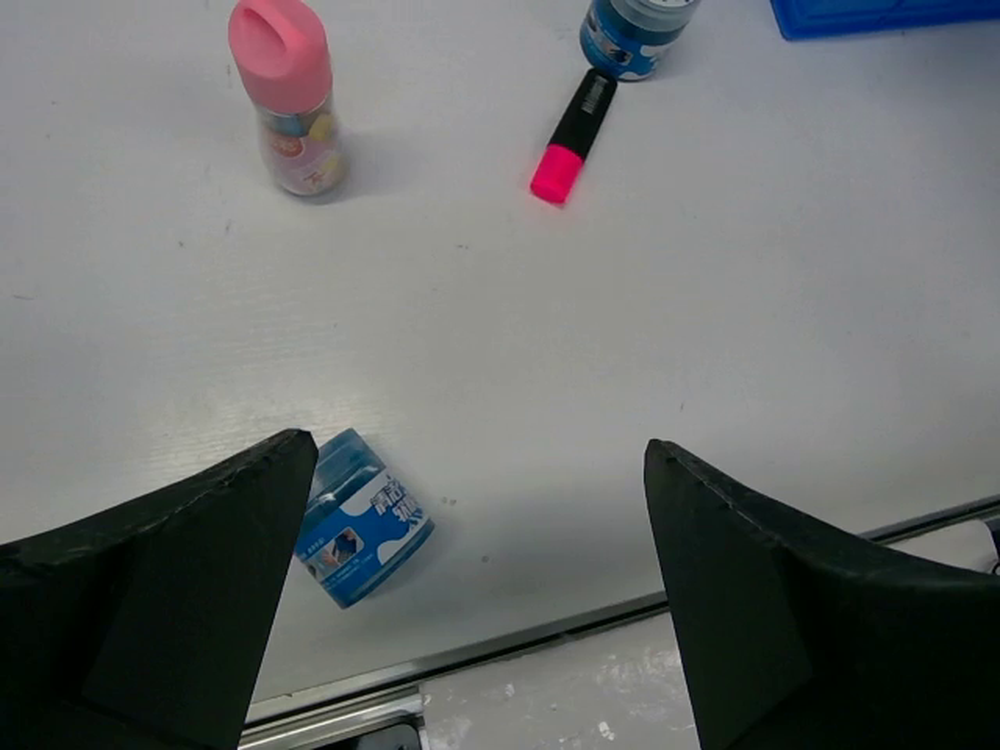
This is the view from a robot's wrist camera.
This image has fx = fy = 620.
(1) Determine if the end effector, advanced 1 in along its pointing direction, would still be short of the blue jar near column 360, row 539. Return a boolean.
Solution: true
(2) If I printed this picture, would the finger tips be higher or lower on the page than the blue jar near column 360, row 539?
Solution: higher
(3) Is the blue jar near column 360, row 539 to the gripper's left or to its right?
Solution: left
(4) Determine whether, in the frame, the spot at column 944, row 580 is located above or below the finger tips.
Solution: below
